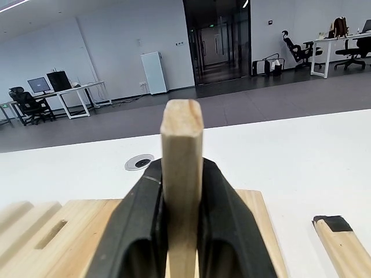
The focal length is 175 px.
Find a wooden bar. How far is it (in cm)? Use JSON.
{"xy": [182, 150], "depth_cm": 5.6}
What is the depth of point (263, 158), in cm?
25.0
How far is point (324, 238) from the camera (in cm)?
13.0
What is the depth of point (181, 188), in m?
0.06
